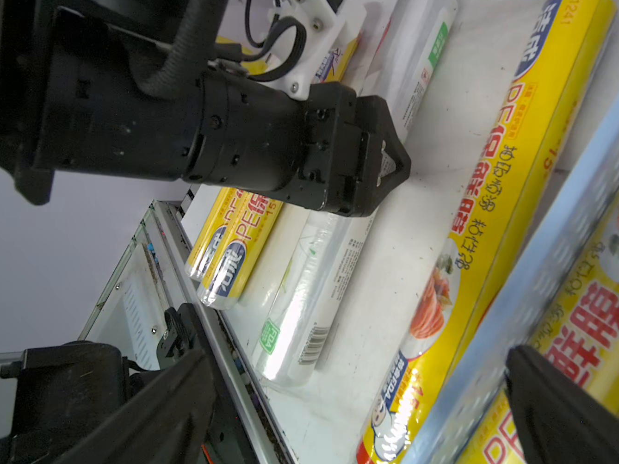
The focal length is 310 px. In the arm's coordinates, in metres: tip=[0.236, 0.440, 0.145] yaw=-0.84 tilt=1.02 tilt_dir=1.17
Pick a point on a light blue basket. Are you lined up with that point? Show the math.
Light blue basket: pixel (458, 408)
Going straight down, the gripper lands at: (454, 353)
Error right in the image ≈ 0.012 m
Error up in the image ≈ -0.017 m
Image right, in the arm's axes = (cos(yaw), sin(yaw)) = (cos(-0.84), sin(-0.84)) = (0.667, -0.745)
Image up, in the arm's axes = (-sin(yaw), cos(yaw)) = (0.745, 0.667)
Move = error right × image right + error up × image up = 0.012 × (0.667, -0.745) + (-0.017) × (0.745, 0.667) = (-0.005, -0.020) m
Target = tip + move = (0.236, 0.440) + (-0.005, -0.020) = (0.231, 0.420) m
Distance to move = √((-0.005)² + (-0.020)²) = 0.021 m
Lined up (within 0.02 m)? 0.021 ≥ 0.02, so no
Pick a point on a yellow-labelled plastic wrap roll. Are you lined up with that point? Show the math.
Yellow-labelled plastic wrap roll: pixel (224, 281)
Going straight down, the gripper lands at: (454, 353)
Error right in the image ≈ -0.220 m
Error up in the image ≈ 0.051 m
Image right, in the arm's axes = (cos(yaw), sin(yaw)) = (cos(-0.84), sin(-0.84)) = (0.667, -0.745)
Image up, in the arm's axes = (-sin(yaw), cos(yaw)) = (0.745, 0.667)
Move = error right × image right + error up × image up = -0.220 × (0.667, -0.745) + 0.051 × (0.745, 0.667) = (-0.109, 0.198) m
Target = tip + move = (0.236, 0.440) + (-0.109, 0.198) = (0.127, 0.638) m
Distance to move = √((-0.109)² + 0.198²) = 0.226 m
Lined up (within 0.02 m)? 0.226 ≥ 0.02, so no
